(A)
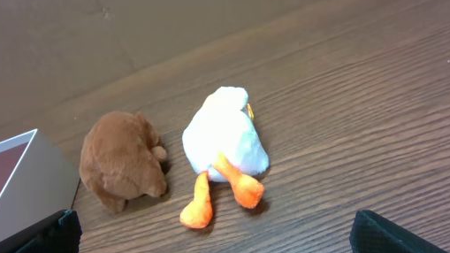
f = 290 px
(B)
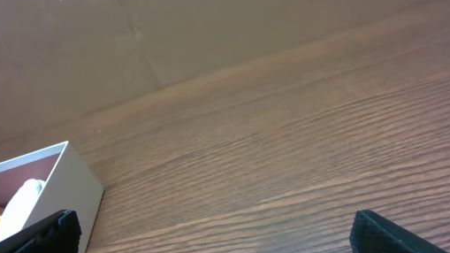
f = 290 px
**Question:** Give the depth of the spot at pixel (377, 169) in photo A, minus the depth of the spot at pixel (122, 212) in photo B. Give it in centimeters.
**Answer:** -9 cm

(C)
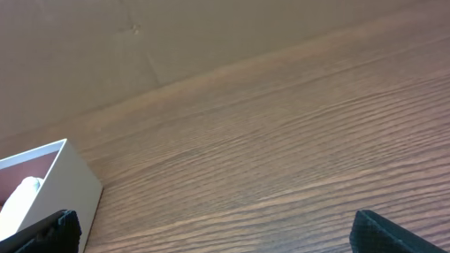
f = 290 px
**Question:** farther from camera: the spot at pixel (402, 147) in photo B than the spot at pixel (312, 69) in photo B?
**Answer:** nope

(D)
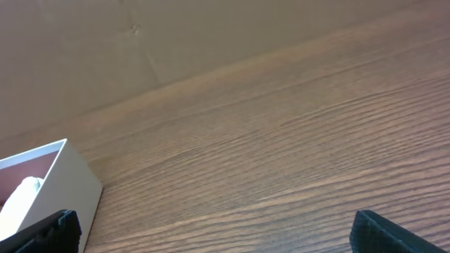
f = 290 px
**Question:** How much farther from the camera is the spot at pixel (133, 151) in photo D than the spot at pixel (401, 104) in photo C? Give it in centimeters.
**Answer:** 9 cm

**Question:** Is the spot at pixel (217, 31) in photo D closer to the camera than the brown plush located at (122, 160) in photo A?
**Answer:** nope

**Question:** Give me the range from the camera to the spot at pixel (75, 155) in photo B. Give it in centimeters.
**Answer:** around 36 cm

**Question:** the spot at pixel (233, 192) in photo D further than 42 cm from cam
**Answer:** nope

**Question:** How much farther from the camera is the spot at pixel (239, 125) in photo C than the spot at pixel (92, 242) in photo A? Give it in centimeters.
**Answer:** 13 cm

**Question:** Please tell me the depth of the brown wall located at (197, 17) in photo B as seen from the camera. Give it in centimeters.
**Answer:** around 55 cm

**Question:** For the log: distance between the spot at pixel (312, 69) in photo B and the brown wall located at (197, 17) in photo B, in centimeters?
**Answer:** around 24 cm

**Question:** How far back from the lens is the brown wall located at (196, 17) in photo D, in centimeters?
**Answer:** around 55 cm

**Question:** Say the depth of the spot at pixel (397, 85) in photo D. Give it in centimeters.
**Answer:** around 40 cm

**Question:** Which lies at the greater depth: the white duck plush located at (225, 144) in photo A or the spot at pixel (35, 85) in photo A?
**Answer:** the spot at pixel (35, 85) in photo A

